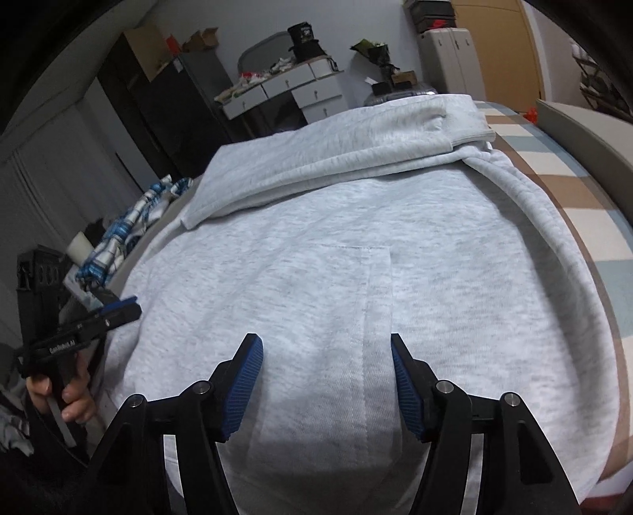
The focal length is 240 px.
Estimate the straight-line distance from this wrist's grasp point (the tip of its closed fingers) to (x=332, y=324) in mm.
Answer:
11

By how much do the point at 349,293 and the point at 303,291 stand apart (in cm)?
3.2

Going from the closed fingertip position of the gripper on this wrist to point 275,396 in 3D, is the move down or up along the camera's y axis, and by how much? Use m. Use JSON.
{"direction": "down", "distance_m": 0.025}

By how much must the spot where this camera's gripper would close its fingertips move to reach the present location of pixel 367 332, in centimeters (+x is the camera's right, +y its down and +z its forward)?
(2.1, -0.7, -0.8)

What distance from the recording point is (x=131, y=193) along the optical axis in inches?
94.09

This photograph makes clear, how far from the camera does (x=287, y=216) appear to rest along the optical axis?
0.760ft

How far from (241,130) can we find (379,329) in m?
2.25

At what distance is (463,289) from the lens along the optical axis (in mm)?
126

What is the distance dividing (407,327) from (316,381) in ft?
0.18

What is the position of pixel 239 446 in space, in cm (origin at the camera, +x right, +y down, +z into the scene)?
(-4.5, 9.0, 10.0)

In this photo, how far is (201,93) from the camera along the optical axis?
141.5cm

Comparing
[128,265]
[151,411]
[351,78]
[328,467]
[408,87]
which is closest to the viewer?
[151,411]

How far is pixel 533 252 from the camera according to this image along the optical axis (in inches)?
4.39

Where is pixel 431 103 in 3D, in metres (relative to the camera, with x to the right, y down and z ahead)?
(0.126, -0.199, 0.215)

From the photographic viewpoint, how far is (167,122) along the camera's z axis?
1644 mm

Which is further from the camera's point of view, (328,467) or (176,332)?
(176,332)

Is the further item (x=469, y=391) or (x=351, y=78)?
(x=351, y=78)

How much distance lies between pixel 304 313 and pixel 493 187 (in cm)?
18.7

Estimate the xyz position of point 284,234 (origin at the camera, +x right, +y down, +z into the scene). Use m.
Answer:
(-0.036, -0.036, 0.220)

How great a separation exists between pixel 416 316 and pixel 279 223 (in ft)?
0.51

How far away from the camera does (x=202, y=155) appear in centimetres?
191.2

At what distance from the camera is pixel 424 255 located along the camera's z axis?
0.496 ft

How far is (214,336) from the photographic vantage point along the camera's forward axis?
0.16 meters

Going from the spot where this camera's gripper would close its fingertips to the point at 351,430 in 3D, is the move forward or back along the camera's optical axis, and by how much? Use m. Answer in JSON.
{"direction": "back", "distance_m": 0.042}

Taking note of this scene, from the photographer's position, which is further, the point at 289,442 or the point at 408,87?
the point at 408,87

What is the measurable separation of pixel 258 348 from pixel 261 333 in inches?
1.17

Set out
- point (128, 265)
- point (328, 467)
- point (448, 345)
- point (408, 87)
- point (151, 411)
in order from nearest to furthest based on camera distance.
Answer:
point (151, 411), point (328, 467), point (448, 345), point (128, 265), point (408, 87)
